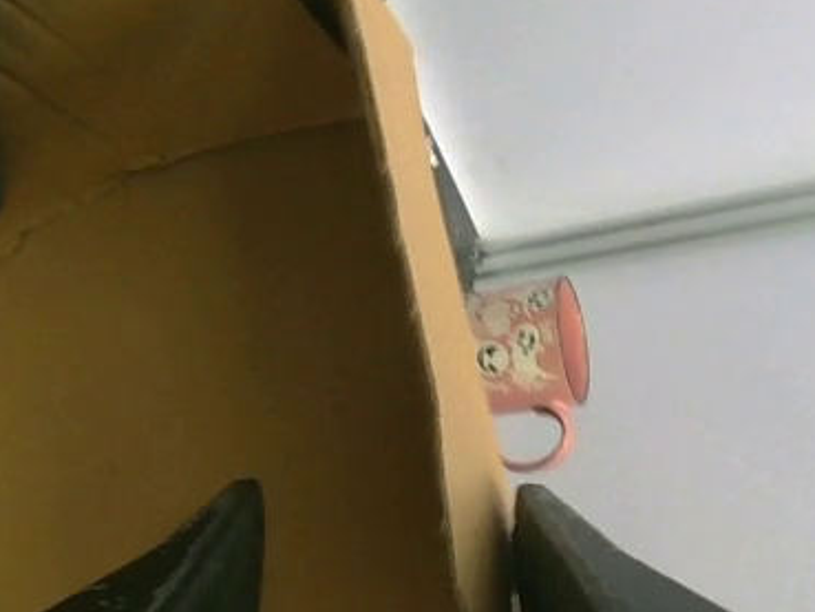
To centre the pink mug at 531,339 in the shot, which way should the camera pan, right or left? Right.
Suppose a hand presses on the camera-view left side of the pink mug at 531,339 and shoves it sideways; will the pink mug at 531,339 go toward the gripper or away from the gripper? Away from the gripper.
